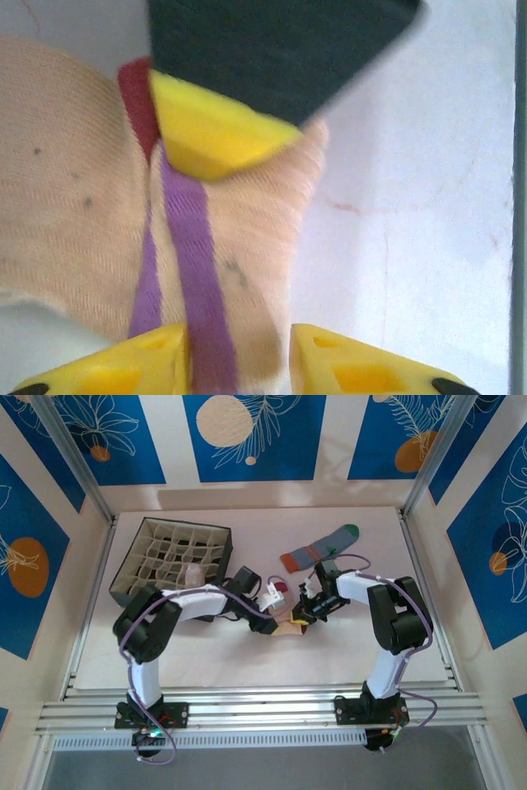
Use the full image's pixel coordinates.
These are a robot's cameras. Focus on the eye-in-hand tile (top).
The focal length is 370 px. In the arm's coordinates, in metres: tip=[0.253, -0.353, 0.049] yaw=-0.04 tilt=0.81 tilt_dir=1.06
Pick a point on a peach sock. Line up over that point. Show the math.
Peach sock: pixel (244, 234)
Where the gripper would land: (237, 343)
Offset right in the picture ≈ 0.001 m
Offset up in the picture ≈ 0.028 m
Picture right, in the arm's axes = (cos(yaw), sin(yaw)) = (cos(-0.04), sin(-0.04)) = (0.999, -0.040)
Picture up, in the arm's axes = (-sin(yaw), cos(yaw)) = (0.040, 0.999)
Move = offset right × picture right + offset up × picture up = 0.001 × (0.999, -0.040) + 0.028 × (0.040, 0.999) = (0.002, 0.028) m
Goal = tip + move = (0.253, -0.353) + (0.002, 0.028) = (0.255, -0.325) m
Length of the move = √(0.002² + 0.028²) = 0.028 m
Lined up already (within 0.02 m)? 0.028 ≥ 0.02, so no
